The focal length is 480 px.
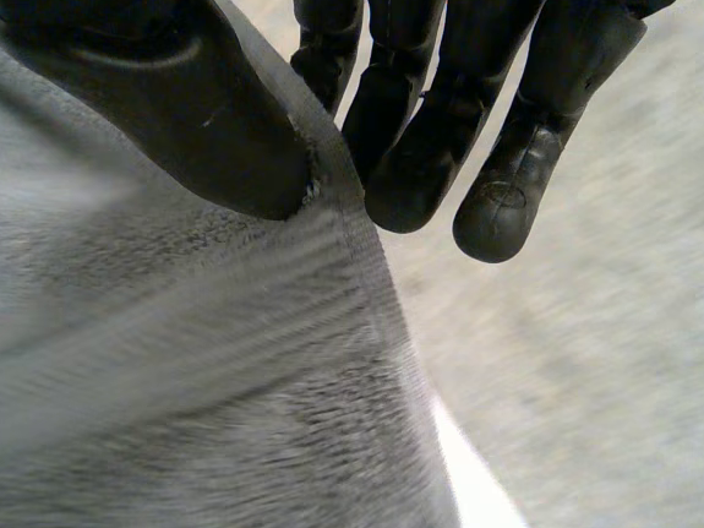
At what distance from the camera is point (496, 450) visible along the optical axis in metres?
0.633

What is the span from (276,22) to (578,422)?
2.213 feet

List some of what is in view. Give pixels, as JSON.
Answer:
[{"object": "towel", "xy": [161, 392]}]

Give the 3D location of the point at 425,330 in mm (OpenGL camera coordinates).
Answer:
(99, -89, -655)

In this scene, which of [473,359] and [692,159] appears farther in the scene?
[473,359]

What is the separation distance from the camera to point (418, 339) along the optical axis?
66.0 cm

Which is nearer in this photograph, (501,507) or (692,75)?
(692,75)

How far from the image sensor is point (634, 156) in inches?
21.38

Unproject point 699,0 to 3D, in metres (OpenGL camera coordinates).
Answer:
(0.359, 0.272, -0.506)

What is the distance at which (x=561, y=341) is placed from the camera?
0.591 m

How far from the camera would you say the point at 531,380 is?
60.8cm

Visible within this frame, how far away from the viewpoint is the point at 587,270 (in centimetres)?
57.2

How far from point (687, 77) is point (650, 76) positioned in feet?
0.111

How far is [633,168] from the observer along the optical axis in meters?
0.545

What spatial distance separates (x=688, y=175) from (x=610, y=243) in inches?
4.06

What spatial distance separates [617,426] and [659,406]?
2.02 inches

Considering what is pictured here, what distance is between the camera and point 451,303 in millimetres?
638
